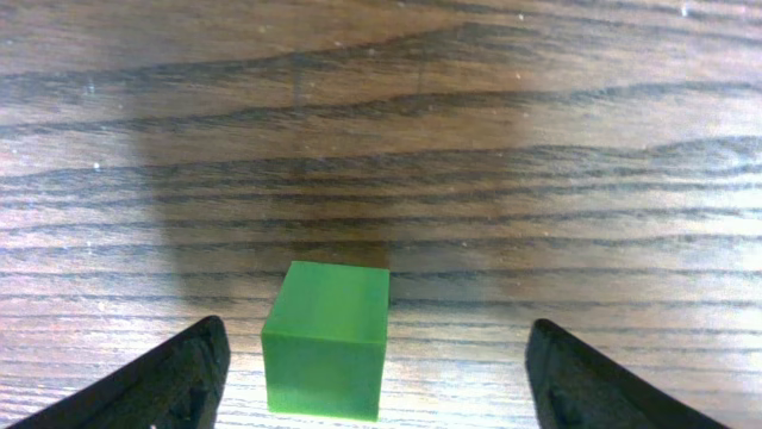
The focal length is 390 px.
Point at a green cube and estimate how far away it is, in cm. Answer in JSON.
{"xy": [326, 340], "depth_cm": 7.9}
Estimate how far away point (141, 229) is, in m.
0.099
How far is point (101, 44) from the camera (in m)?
0.079
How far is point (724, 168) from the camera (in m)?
0.085
